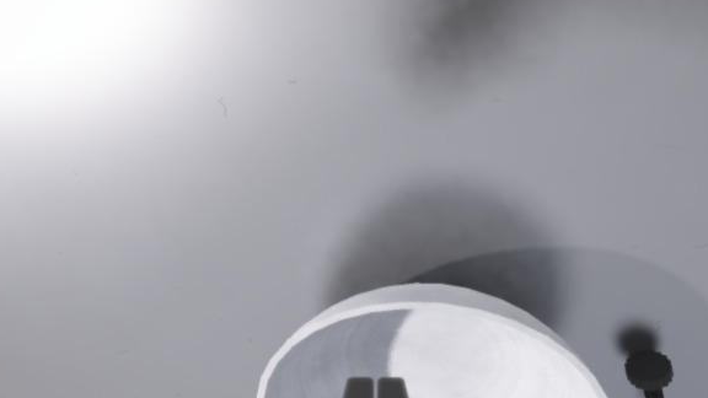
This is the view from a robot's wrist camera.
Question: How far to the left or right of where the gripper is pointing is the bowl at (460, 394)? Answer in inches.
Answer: 1.7 inches right.

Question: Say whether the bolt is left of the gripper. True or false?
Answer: False.

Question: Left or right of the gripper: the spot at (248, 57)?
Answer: Left.

